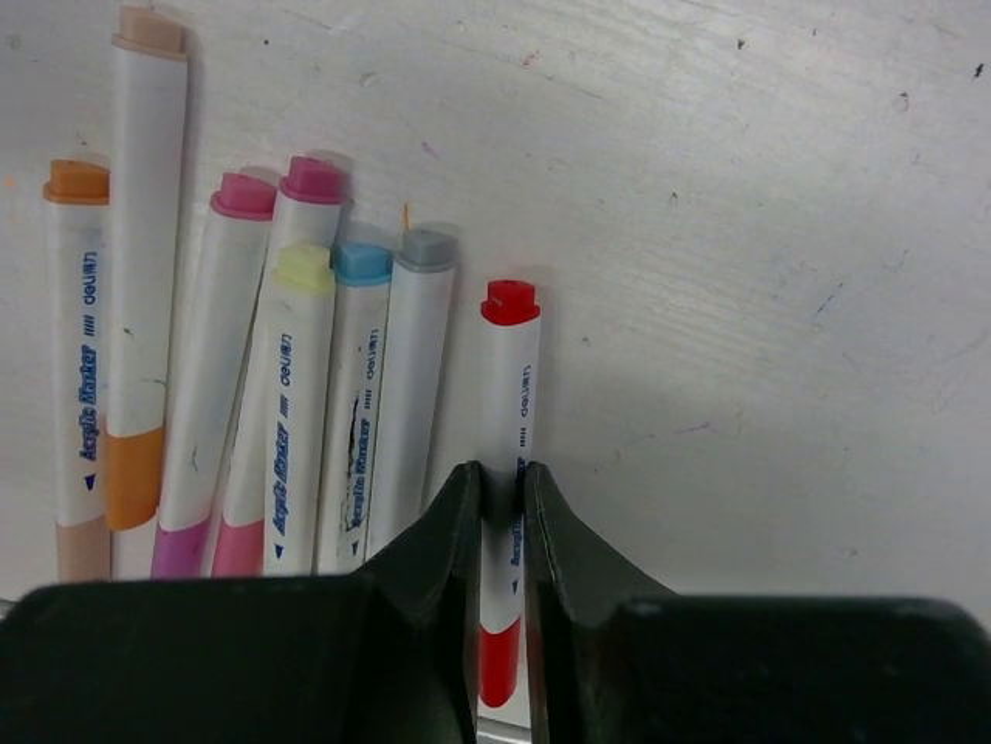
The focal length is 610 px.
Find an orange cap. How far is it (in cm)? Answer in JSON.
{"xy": [78, 182], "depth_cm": 12.4}
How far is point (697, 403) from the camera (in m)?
0.15
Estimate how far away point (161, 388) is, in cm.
14.3
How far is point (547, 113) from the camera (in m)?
0.12
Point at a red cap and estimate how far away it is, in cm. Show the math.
Location: (511, 306)
Opposite edges: (485, 302), (534, 302)
Apparent span = 534 - 485 = 49 px
Physical span: about 1.0 cm
Distance = focal length * physical span / apparent span = 610 * 1.0 / 49 = 12.4 cm
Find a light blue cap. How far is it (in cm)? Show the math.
Location: (363, 264)
Opposite edges: (333, 264), (390, 264)
Apparent span = 390 - 333 = 57 px
Physical span: about 1.2 cm
Distance = focal length * physical span / apparent span = 610 * 1.2 / 57 = 12.8 cm
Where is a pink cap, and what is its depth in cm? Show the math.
Location: (315, 182)
Opposite edges: (286, 175), (345, 187)
Apparent span = sqrt((345 - 286)^2 + (187 - 175)^2) = 60 px
Physical span: about 1.2 cm
Distance = focal length * physical span / apparent span = 610 * 1.2 / 60 = 12.2 cm
